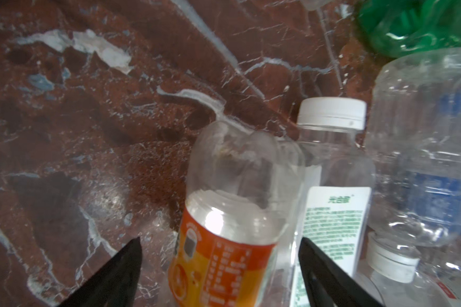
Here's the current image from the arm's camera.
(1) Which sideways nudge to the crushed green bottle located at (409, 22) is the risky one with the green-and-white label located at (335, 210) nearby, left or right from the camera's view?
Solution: left
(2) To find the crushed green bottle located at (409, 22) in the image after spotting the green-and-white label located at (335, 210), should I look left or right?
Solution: right
